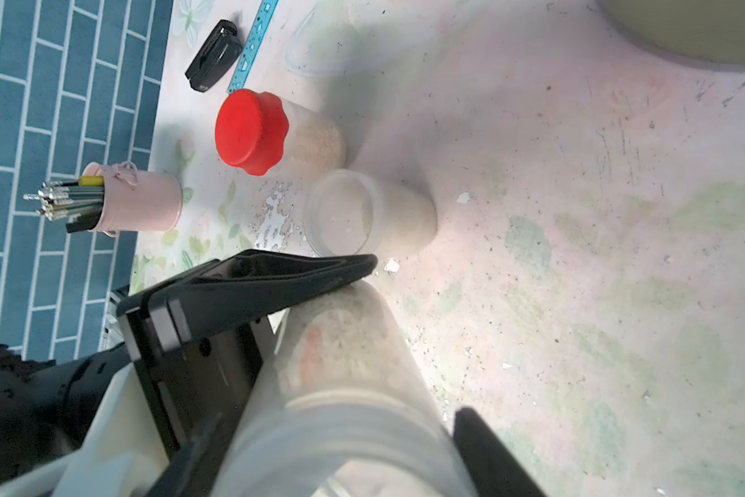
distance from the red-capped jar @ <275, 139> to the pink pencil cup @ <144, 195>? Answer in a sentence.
As the crow flies, the red-capped jar @ <275, 139> to the pink pencil cup @ <144, 195> is 32.5 cm.
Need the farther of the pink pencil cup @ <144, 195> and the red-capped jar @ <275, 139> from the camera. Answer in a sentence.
Of the pink pencil cup @ <144, 195> and the red-capped jar @ <275, 139>, the one sitting further away is the pink pencil cup.
